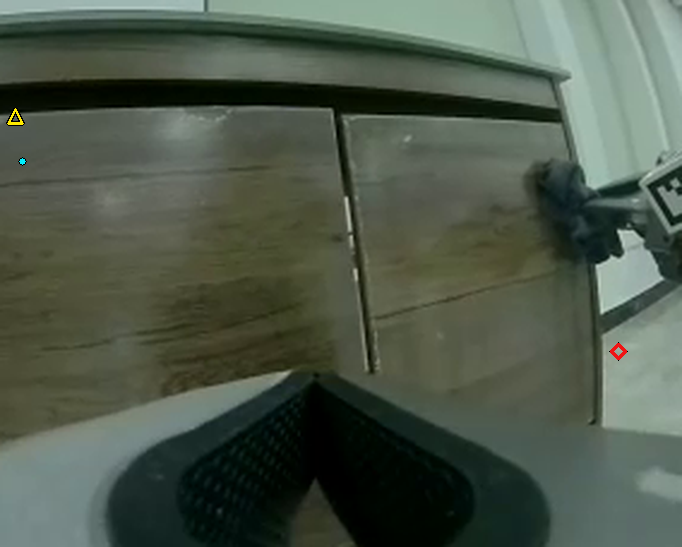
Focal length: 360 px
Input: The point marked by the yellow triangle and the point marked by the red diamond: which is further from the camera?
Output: point marked by the red diamond
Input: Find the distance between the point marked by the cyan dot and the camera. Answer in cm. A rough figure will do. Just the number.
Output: 21
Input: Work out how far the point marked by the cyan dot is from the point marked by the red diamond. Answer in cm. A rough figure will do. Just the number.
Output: 167
